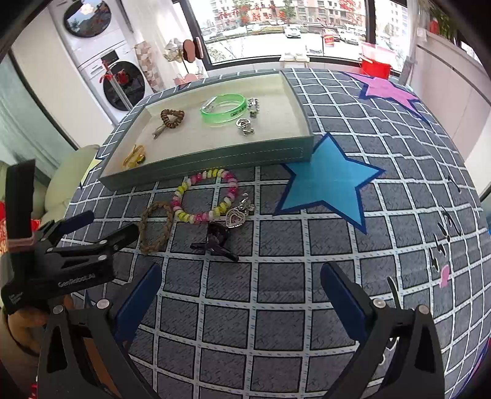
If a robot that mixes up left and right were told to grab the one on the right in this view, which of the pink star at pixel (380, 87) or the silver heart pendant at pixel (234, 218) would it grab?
The silver heart pendant.
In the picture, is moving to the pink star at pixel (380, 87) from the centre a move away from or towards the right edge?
Towards.
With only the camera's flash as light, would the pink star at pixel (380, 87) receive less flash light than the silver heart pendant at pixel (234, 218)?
Yes.
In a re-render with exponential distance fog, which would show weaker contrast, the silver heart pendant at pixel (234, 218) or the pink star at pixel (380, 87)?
The pink star.
